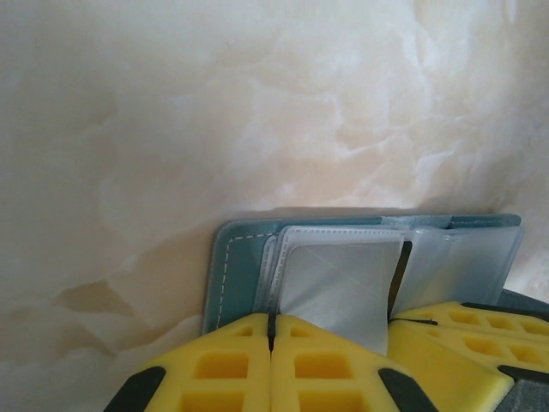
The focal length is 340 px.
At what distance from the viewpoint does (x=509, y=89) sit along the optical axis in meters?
0.133

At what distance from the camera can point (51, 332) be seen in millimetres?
68

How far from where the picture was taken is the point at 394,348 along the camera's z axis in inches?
4.73

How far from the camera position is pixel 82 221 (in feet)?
0.212

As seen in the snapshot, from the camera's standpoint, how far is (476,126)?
0.421 ft

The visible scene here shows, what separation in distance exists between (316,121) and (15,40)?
0.063 m

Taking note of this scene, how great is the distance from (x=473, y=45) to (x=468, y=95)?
1.6 cm

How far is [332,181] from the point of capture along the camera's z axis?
9.7 centimetres

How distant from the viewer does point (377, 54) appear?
0.091 meters

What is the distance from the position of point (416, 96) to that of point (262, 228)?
0.065m

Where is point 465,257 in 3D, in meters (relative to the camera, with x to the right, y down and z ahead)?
(0.079, 0.020, 0.134)

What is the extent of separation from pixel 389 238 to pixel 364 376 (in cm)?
5.6

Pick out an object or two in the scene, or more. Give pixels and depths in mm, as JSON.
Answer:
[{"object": "card holder", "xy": [232, 275], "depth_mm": 85}]

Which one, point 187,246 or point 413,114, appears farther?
point 413,114

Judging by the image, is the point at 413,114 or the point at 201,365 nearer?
the point at 201,365

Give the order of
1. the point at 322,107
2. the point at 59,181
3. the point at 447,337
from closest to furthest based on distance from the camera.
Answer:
the point at 59,181, the point at 322,107, the point at 447,337

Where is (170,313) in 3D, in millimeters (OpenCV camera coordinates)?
(-24, 26, 82)

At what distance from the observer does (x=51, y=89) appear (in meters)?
0.056
